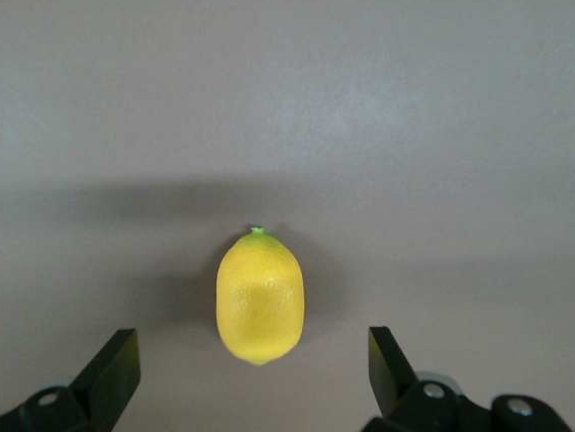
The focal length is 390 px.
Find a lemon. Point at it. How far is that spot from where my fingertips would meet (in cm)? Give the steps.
Where the fingertips would meet: at (254, 333), depth ≈ 16.4 cm
Lemon: at (261, 290), depth ≈ 23.8 cm
Ahead = object depth - fingertip depth = 23.8 - 16.4 = 7.4 cm
Right of the fingertips ≈ -0.1 cm
Down from the fingertips ≈ 0.1 cm
Straight-line distance = √(ahead² + right² + down²) = √(7.4² + (-0.1)² + 0.1²) = 7.4 cm
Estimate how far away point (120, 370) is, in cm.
13.1
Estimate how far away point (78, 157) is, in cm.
27.8
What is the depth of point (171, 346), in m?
0.297
